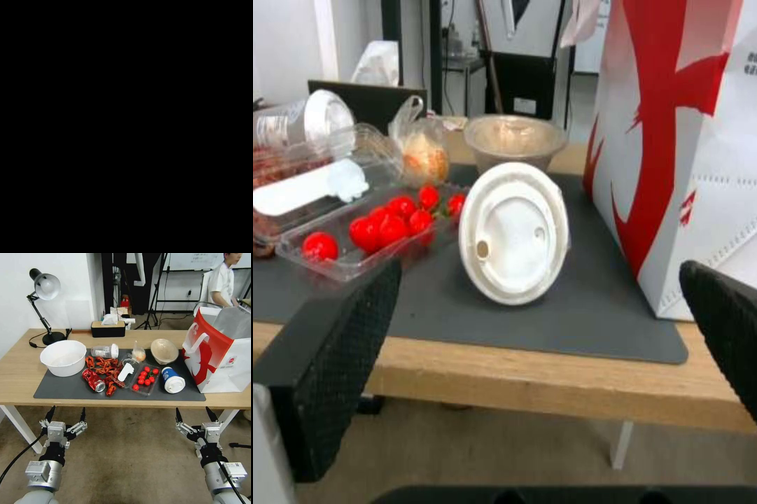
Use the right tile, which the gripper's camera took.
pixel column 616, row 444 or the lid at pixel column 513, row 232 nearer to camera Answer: The lid at pixel column 513, row 232, by the look of it.
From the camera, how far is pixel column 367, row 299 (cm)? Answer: 10.4 cm from the camera.
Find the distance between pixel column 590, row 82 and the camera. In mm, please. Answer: Approximately 2504 mm.
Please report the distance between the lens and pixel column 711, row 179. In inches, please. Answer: About 9.3 in.
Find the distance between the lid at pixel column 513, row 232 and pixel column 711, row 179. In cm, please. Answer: About 15.1 cm, straight-line.
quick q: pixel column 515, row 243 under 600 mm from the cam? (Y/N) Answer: Y
